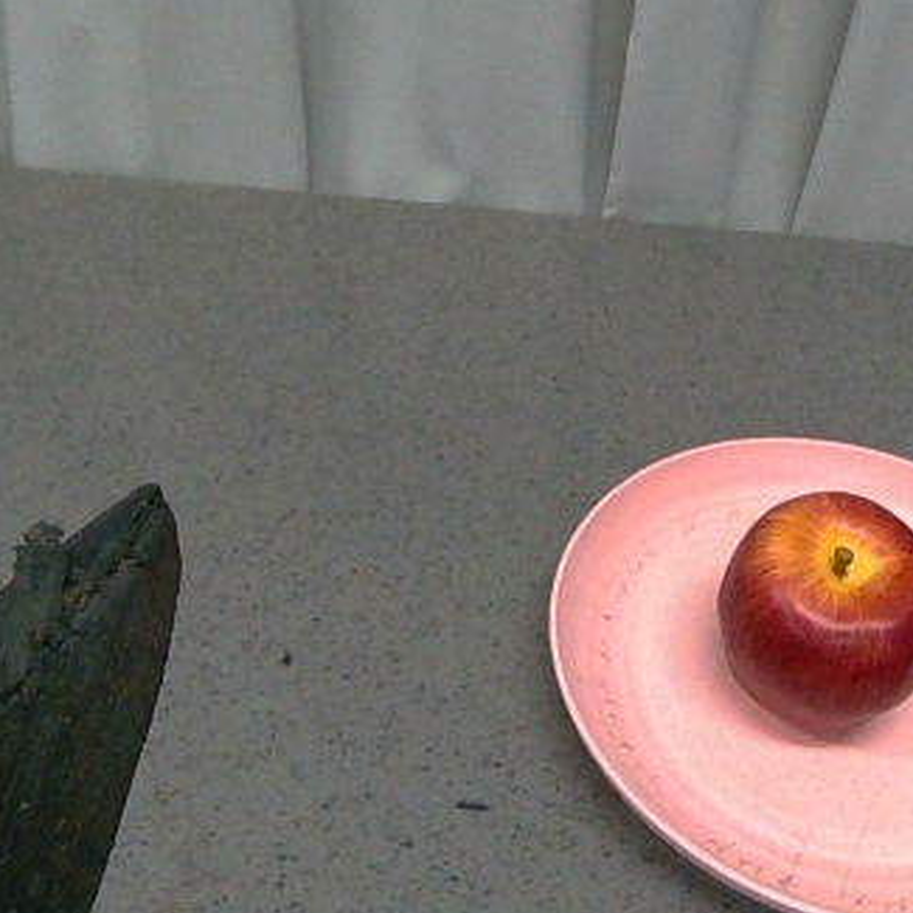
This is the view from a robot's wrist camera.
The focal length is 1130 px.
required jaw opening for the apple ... 8.1 centimetres
